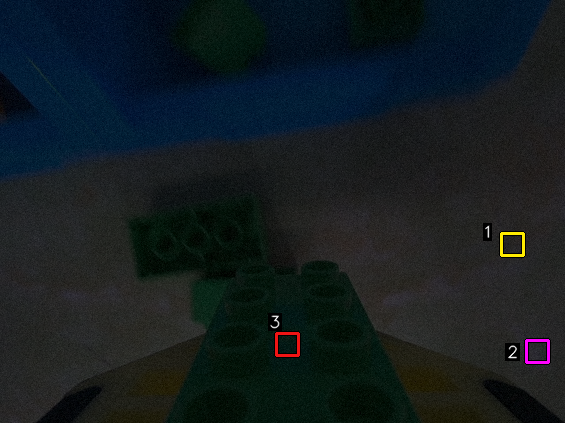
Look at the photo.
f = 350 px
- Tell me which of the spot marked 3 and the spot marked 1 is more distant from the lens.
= spot marked 1
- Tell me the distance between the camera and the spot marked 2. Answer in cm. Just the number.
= 17.3
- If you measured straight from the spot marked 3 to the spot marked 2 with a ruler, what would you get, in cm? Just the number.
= 17.5
